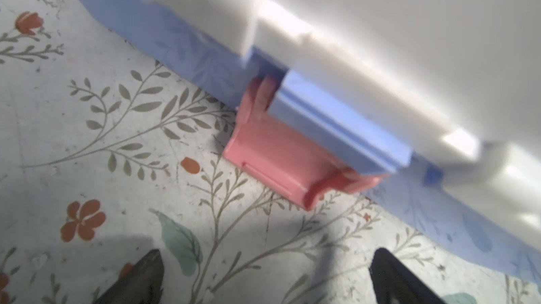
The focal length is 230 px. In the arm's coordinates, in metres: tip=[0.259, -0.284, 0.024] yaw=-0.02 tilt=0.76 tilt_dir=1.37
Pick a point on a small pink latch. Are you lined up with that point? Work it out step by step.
Small pink latch: at (268, 149)
Spot straight below the gripper: (261, 256)
Error right in the picture ≈ -0.001 m
Error up in the picture ≈ 0.042 m
Picture right, in the arm's axes = (cos(yaw), sin(yaw)) = (cos(-0.02), sin(-0.02)) = (1.000, -0.020)
Picture up, in the arm's axes = (-sin(yaw), cos(yaw)) = (0.020, 1.000)
Move = error right × picture right + error up × picture up = -0.001 × (1.000, -0.020) + 0.042 × (0.020, 1.000) = (0.000, 0.042) m
Target = tip + move = (0.259, -0.284) + (0.000, 0.042) = (0.259, -0.242) m
Distance to move = √(0.000² + 0.042²) = 0.042 m
Lined up (within 0.02 m)? 0.042 ≥ 0.02, so no
